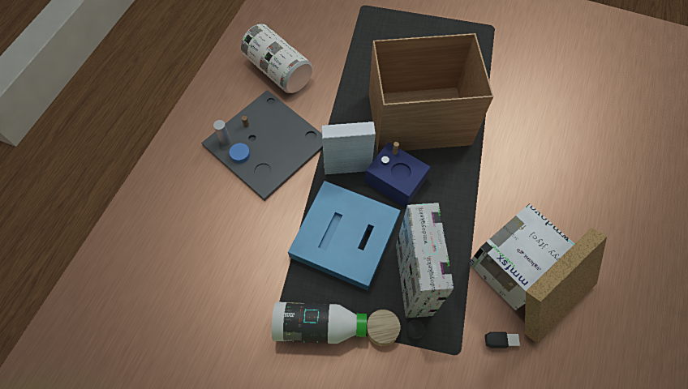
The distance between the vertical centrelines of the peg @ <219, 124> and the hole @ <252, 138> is 4.4cm.
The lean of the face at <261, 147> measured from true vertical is 90 degrees.
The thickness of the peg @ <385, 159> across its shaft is 1.1cm.
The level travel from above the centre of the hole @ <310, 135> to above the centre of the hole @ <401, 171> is 16.5cm.
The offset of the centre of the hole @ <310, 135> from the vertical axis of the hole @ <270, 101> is 10.1cm.
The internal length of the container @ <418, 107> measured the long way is 15.5cm.
